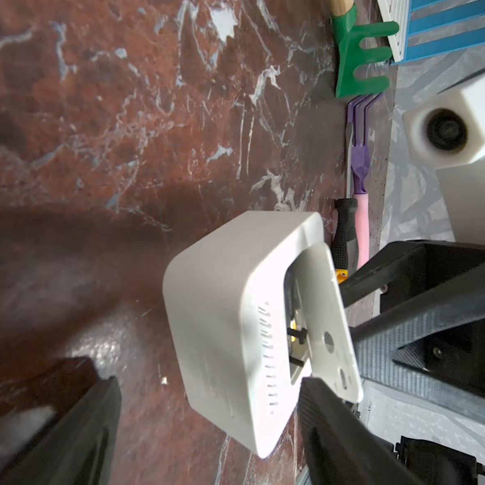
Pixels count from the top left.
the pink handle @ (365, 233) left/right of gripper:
Right
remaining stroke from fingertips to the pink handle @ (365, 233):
246 mm
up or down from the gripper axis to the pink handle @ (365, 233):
Down
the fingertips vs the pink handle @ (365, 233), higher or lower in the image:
Lower
